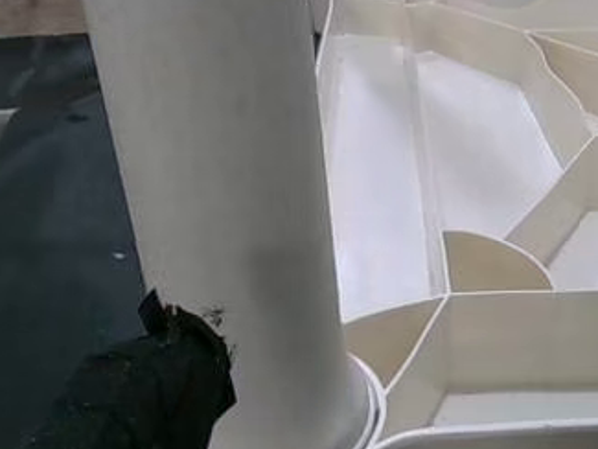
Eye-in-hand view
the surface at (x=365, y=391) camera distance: 16.3 cm
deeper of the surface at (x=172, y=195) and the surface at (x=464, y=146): the surface at (x=464, y=146)
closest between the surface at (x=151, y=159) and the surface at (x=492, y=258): the surface at (x=151, y=159)
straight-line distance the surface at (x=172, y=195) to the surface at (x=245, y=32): 2.9 cm
